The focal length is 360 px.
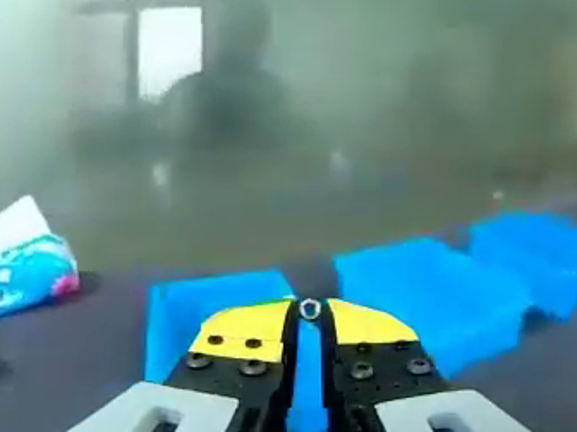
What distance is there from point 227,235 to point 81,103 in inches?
9.89

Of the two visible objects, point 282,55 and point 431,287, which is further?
point 282,55

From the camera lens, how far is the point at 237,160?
1.472 feet

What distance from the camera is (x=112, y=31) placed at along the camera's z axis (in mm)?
359

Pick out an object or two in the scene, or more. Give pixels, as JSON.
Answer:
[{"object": "washer", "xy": [309, 307]}]

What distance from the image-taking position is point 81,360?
272 mm

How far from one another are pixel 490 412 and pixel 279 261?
0.427m

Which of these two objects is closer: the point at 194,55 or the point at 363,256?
the point at 363,256

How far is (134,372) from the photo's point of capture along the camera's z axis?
269mm

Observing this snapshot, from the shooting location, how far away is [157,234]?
451 millimetres

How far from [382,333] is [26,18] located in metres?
0.500

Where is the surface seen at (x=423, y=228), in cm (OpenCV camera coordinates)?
(21.3, 2.5, 55.5)

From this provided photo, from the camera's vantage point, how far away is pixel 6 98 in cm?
34.5

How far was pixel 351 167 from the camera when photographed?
0.492m

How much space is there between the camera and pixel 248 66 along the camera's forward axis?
1.363 feet

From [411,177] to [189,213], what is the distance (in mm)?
320

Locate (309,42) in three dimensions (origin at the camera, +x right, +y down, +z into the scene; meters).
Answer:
(0.026, -0.219, 0.424)
